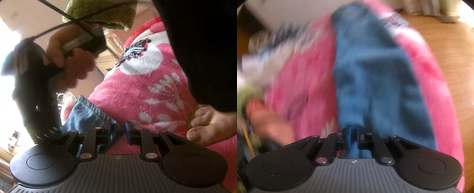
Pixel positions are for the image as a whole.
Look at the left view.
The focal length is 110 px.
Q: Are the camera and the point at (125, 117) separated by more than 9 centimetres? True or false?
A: true
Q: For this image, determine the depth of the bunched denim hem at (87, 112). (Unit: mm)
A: It's 195 millimetres away.
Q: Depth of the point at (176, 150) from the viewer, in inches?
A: Estimated at 2.5 inches.
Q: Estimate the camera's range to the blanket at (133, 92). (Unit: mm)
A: Roughly 213 millimetres from the viewpoint.
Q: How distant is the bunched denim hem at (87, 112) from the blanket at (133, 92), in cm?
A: Best guess: 9.5 centimetres.
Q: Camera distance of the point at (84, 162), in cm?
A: I'd estimate 5.6 centimetres.
